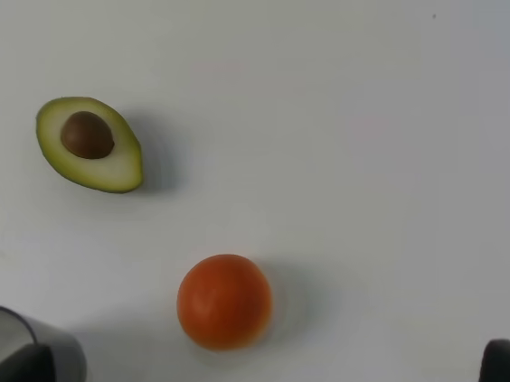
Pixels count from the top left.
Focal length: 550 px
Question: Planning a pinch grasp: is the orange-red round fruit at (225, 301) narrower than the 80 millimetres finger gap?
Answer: Yes

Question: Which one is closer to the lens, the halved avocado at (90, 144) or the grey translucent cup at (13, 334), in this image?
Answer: The grey translucent cup

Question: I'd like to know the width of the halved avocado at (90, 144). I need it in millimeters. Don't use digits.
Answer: Seventy-three millimetres

